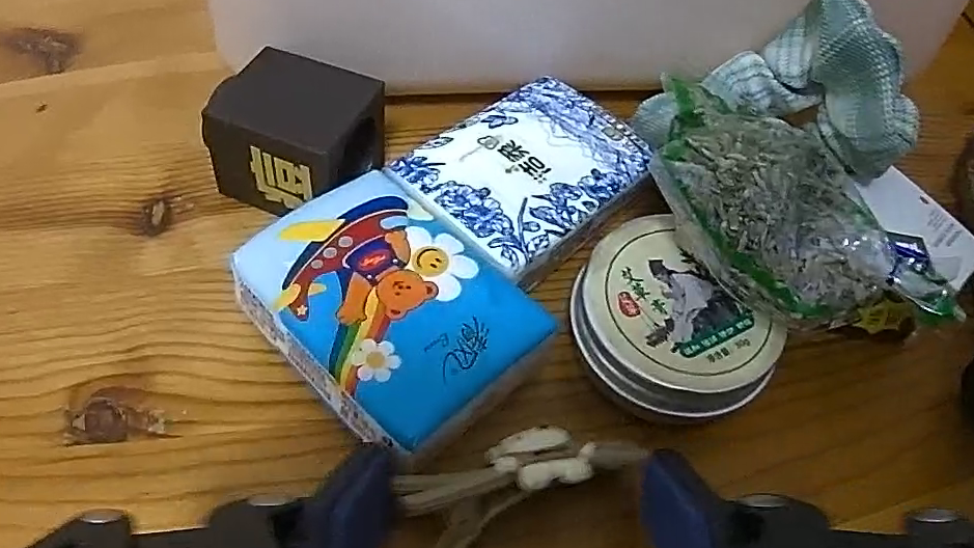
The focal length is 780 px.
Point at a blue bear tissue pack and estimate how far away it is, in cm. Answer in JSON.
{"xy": [387, 316], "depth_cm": 16.8}
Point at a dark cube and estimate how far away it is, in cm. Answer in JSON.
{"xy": [294, 130], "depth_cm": 18.7}
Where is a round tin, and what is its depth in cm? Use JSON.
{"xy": [667, 337], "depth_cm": 17.7}
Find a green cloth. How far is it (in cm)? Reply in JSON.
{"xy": [844, 79], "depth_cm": 21.2}
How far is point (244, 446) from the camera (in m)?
0.168
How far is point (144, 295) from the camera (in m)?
0.188
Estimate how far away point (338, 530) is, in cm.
10.6
